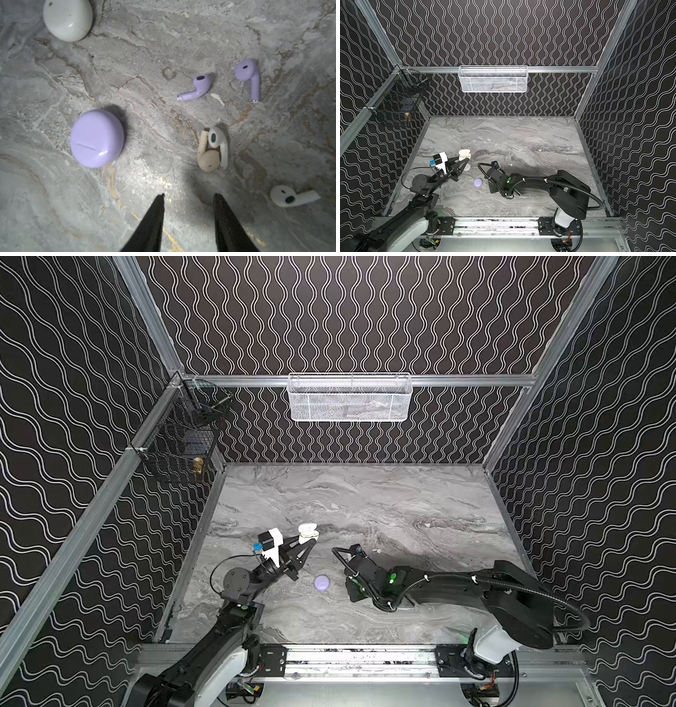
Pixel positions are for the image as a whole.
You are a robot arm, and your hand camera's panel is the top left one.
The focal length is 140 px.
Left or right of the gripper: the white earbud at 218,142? Right!
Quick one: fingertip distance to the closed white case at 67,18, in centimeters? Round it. The closed white case at 67,18 is 19 centimeters away.
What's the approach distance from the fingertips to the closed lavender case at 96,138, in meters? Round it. The closed lavender case at 96,138 is 0.04 meters ahead.
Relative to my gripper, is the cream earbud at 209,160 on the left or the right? Easy: right.
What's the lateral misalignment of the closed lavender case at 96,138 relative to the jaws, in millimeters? Estimate: 77 millimeters left.
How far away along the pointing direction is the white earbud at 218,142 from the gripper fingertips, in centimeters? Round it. Roughly 3 centimeters.
